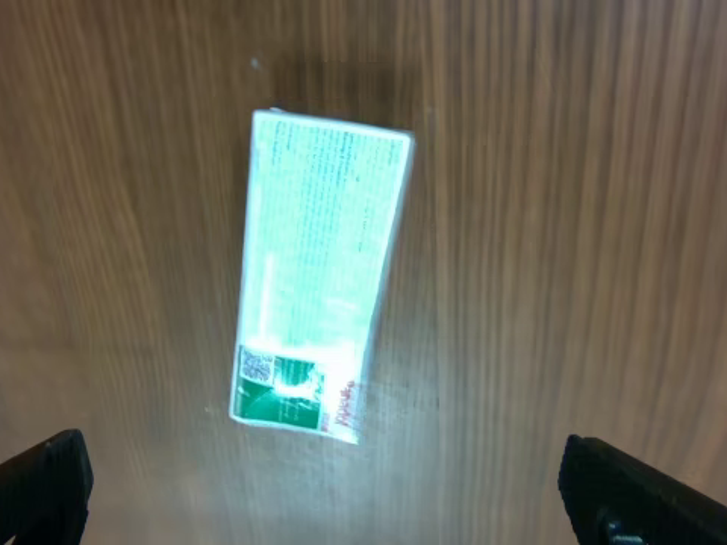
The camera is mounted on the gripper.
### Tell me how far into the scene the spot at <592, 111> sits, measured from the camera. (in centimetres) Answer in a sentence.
The spot at <592, 111> appears at a camera distance of 16.8 centimetres.

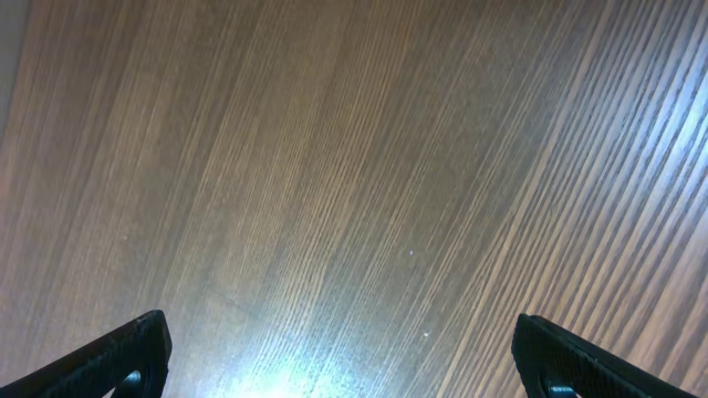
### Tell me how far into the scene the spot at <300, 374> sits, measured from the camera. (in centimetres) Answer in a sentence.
The spot at <300, 374> appears at a camera distance of 31.5 centimetres.

